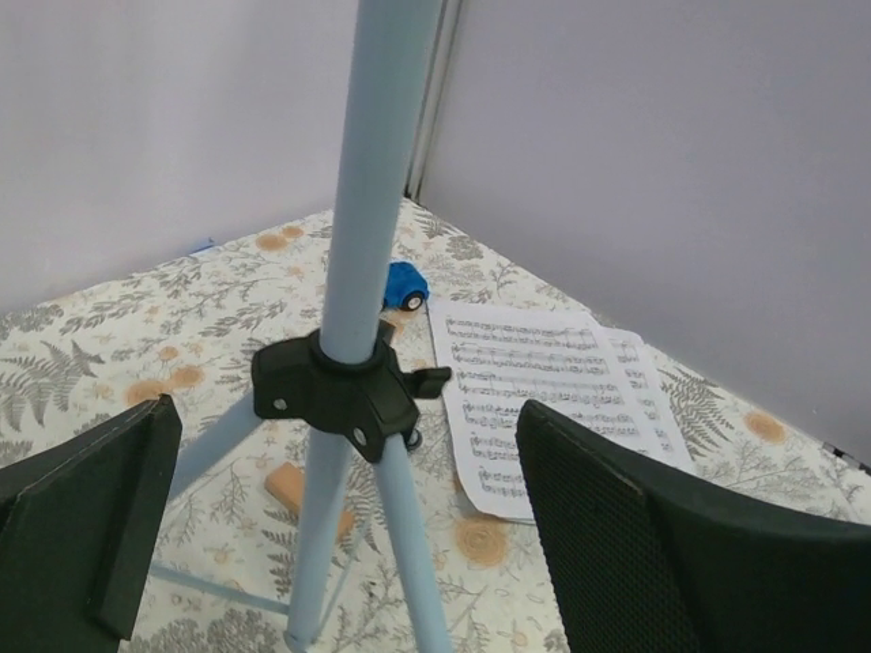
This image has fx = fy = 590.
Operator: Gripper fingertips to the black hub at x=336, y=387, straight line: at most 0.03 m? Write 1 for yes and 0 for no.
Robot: 0
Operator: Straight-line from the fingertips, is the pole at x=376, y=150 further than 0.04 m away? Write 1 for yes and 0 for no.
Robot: 1
